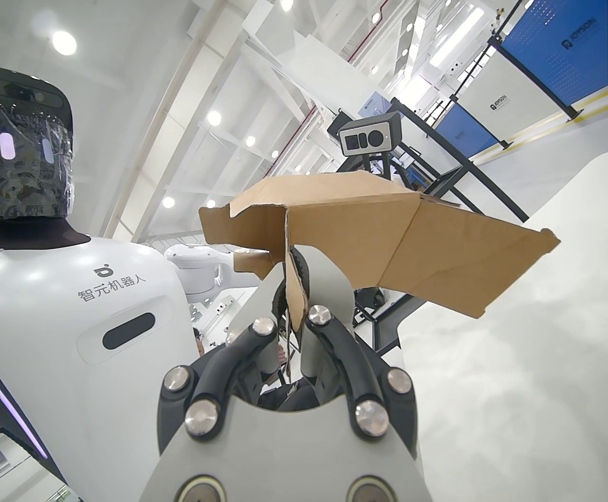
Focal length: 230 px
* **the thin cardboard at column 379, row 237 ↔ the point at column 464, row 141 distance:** 3.6 metres.
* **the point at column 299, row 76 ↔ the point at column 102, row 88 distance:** 2.5 metres.
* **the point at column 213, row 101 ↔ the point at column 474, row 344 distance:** 4.1 metres.
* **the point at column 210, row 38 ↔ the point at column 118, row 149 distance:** 2.0 metres.
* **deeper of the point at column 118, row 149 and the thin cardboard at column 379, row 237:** The point at column 118, row 149.
